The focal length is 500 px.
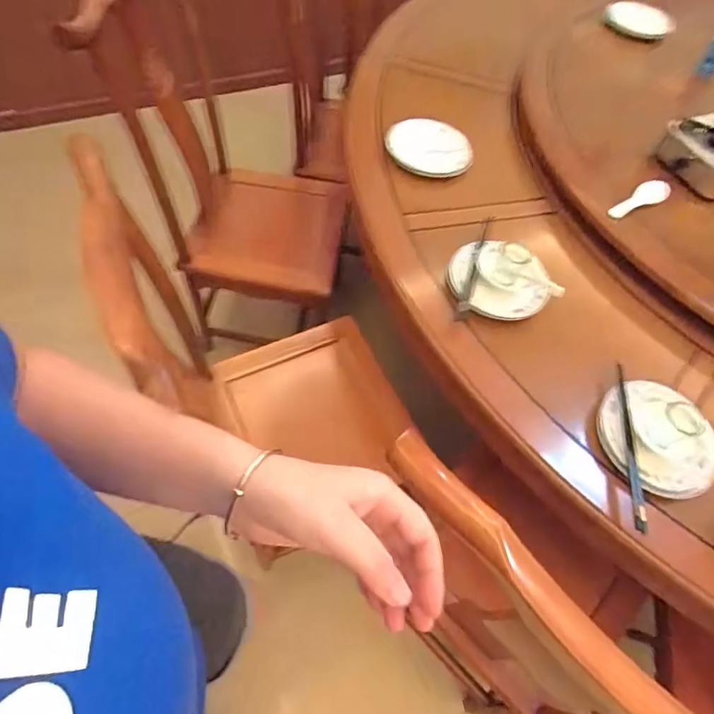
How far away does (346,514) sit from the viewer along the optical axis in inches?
11.63

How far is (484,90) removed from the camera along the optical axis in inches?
45.26

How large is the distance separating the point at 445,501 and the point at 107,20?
0.990m

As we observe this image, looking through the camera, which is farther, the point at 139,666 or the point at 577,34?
the point at 577,34

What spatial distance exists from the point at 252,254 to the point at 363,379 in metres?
0.525

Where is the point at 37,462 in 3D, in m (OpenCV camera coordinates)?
(-0.133, 0.044, 0.208)

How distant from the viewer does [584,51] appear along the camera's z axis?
44.97 inches

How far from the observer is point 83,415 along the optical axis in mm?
339

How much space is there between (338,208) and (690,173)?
31.95 inches

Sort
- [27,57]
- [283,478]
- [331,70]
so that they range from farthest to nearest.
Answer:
[331,70]
[27,57]
[283,478]

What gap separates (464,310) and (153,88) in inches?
31.56

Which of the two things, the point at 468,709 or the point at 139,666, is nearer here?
the point at 139,666

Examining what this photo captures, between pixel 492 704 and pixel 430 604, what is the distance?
983 mm

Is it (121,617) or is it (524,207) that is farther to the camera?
(524,207)

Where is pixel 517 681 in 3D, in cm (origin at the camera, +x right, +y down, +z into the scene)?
(26.8, 54.4, 83.6)

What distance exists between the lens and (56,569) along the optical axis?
195 mm

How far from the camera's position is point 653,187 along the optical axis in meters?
0.885

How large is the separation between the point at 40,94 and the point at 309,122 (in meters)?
0.675

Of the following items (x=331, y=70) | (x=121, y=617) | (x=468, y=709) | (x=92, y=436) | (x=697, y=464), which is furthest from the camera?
(x=331, y=70)

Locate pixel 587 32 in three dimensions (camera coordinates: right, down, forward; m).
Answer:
(0.530, -0.749, 1.150)

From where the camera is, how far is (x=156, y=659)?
224 mm

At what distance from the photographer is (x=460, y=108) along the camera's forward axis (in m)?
1.166

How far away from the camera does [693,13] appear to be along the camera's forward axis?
4.833 feet
